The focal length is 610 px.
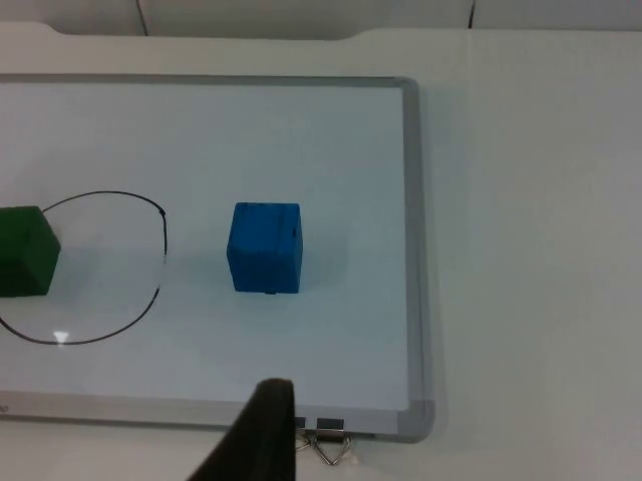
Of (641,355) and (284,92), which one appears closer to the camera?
(641,355)

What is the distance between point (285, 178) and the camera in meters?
0.55

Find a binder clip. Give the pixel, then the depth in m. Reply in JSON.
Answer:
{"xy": [326, 442], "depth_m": 0.398}

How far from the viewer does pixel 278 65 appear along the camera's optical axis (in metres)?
0.67

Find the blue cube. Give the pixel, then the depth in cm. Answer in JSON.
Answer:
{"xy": [264, 246], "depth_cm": 43.1}

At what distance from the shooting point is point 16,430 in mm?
413

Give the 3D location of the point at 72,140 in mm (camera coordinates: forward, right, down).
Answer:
(598, -240, -114)

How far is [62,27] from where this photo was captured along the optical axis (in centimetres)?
77.6

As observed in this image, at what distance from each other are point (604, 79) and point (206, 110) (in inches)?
15.94

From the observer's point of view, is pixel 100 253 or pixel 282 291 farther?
pixel 100 253

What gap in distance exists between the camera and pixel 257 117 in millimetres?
607

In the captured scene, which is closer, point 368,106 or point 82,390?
point 82,390

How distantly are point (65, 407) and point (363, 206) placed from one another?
0.906 ft

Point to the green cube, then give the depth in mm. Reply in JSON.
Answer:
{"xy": [26, 251], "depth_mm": 442}

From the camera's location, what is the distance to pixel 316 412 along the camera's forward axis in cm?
40.3

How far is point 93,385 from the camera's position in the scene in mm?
427

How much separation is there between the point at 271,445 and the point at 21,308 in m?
0.44

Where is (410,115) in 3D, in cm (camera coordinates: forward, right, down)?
(59.9, 8.9, -13.9)

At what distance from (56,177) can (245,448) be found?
53.9 cm

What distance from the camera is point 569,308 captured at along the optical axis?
1.491 feet
